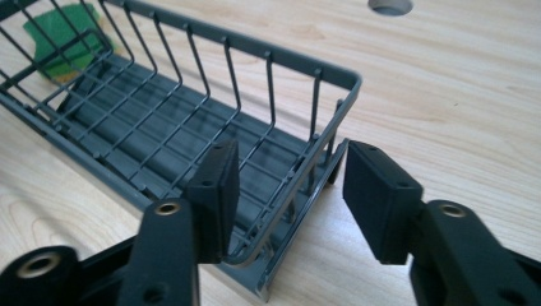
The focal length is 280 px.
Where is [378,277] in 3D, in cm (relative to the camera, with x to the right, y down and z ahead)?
(6.6, 7.6, 16.8)

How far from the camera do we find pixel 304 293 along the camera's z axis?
0.545 feet

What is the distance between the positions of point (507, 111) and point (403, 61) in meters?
0.094

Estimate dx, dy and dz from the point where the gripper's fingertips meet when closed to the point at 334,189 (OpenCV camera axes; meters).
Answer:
(0.038, 0.020, 0.089)

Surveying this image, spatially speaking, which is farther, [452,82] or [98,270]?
[452,82]

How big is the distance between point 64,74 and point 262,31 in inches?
8.38

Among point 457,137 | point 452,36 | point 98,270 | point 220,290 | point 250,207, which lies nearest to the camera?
point 98,270

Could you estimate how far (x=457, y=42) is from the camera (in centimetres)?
27.6

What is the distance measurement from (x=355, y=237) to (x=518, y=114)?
17.6 centimetres

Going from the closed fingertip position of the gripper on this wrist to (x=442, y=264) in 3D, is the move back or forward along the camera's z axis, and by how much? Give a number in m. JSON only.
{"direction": "back", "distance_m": 0.055}

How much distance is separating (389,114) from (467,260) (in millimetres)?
198

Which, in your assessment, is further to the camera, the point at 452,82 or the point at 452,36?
the point at 452,36

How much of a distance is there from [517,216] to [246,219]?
0.179 metres

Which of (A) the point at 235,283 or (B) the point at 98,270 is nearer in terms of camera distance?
(B) the point at 98,270

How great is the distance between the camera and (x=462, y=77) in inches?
9.85

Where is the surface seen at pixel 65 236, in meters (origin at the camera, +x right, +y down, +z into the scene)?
(-0.145, 0.059, 0.195)

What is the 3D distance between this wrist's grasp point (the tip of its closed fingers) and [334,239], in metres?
0.092

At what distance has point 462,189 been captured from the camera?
194 millimetres

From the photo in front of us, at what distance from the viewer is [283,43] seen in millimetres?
293

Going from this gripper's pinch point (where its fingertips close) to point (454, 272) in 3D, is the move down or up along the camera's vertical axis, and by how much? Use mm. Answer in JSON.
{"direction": "down", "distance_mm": 16}

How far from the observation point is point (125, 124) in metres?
0.239

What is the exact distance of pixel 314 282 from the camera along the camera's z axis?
0.169 metres

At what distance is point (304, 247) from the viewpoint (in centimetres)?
18.1

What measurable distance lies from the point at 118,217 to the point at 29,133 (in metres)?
0.136

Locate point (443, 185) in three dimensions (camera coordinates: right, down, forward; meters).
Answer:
(0.123, 0.023, 0.196)

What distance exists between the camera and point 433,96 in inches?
9.47

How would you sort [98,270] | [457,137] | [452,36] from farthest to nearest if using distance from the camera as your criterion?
[452,36] > [457,137] > [98,270]
